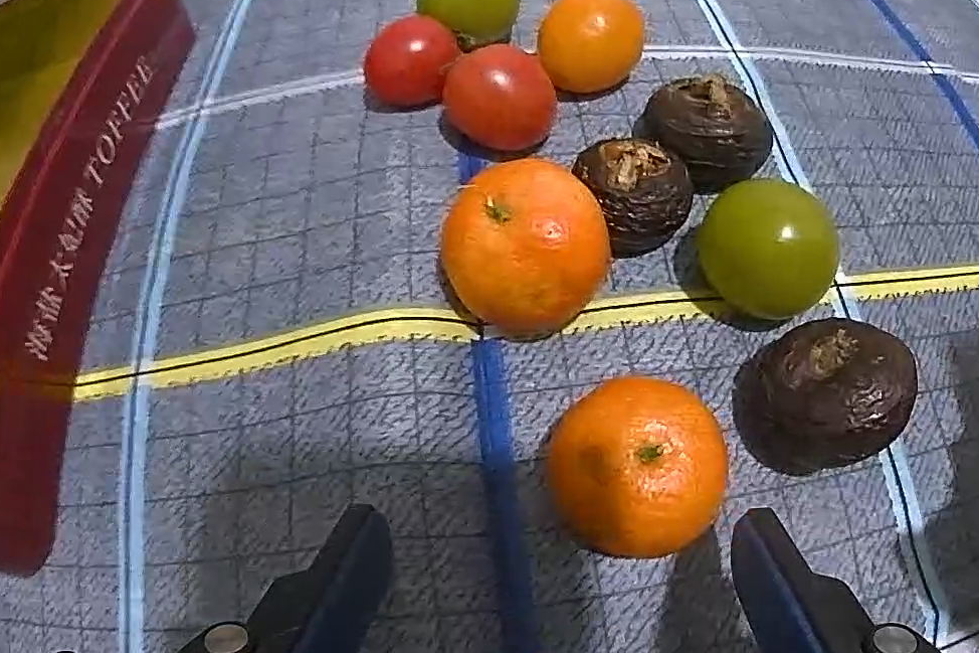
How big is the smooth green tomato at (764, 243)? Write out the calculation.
True span ~ 3.6 cm
Edges: (733, 184), (802, 312)
Apparent span = sqrt((802 - 733)**2 + (312 - 184)**2) = 145 px
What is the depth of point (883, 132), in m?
0.20
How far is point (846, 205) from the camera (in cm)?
18.3
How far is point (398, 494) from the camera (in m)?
0.14
